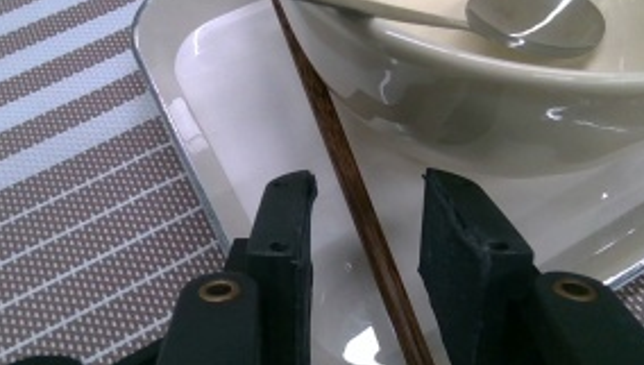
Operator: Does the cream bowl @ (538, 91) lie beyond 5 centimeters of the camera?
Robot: Yes.
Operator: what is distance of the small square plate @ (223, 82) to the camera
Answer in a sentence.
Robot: In camera coordinates, the small square plate @ (223, 82) has a depth of 16.3 centimeters.
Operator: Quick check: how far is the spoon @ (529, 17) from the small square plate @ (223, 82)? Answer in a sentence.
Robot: The direct distance between the spoon @ (529, 17) and the small square plate @ (223, 82) works out to 9.7 centimeters.
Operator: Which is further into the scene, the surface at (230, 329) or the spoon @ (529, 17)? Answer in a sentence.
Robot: Comparing the surface at (230, 329) with the spoon @ (529, 17), the object at greater depth is the spoon @ (529, 17).
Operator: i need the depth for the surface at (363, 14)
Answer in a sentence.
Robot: The depth at the surface at (363, 14) is 7.9 centimeters.
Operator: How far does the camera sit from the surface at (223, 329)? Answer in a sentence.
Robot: The distance between the lens and the surface at (223, 329) is 6.0 centimeters.
